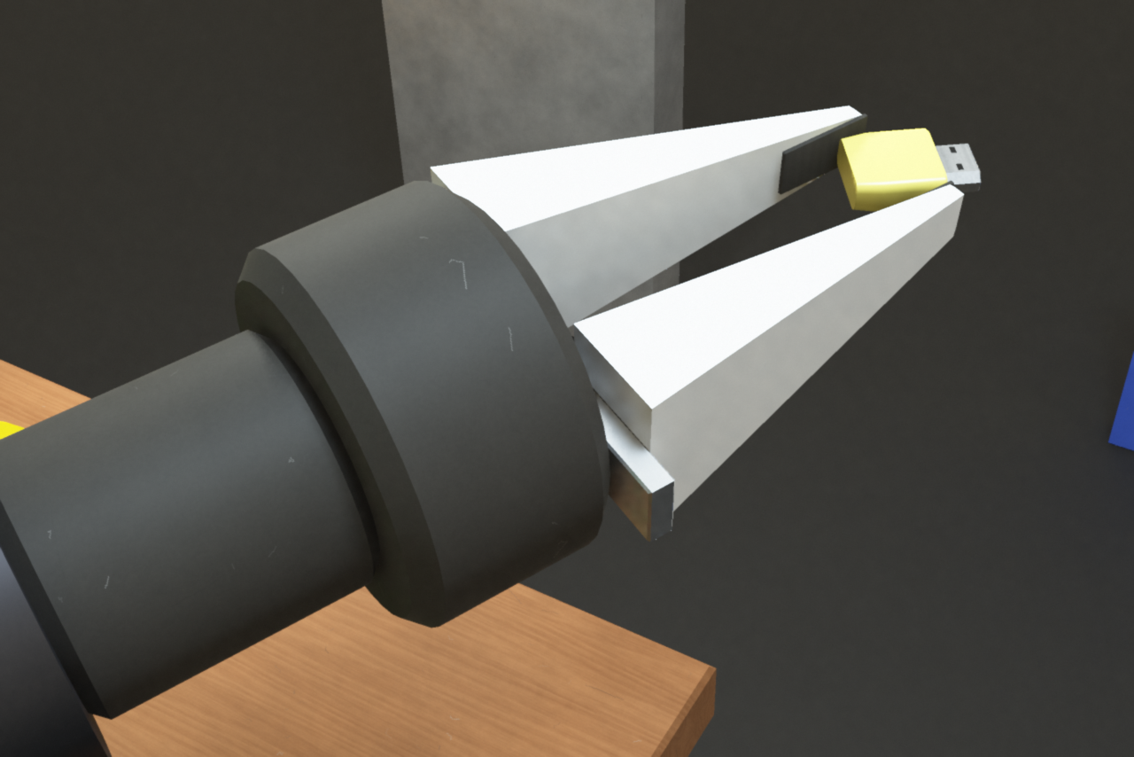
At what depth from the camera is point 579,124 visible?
1.502 metres

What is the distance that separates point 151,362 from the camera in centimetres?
168.9

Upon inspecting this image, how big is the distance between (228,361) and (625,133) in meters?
1.243

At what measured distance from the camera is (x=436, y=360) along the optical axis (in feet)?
0.828

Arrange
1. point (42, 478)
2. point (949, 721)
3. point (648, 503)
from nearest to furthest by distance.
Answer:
point (42, 478) < point (648, 503) < point (949, 721)

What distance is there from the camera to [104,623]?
0.799 ft

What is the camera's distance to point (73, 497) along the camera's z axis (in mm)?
245

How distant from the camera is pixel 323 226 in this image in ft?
0.901

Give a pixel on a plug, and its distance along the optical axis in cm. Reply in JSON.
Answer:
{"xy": [901, 167], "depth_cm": 33.1}

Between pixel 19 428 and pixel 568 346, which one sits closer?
pixel 568 346

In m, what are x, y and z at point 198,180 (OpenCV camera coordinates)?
(-0.508, -0.273, 1.993)

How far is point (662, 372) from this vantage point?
271mm

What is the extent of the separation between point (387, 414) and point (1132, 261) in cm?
170.0

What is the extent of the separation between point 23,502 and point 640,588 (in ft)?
3.866

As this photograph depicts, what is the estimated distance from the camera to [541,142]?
60.79 inches

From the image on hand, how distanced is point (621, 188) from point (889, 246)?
0.058 meters

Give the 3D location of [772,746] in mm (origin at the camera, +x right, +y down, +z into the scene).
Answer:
(177, 319, 1252)

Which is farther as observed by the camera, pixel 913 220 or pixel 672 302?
pixel 913 220
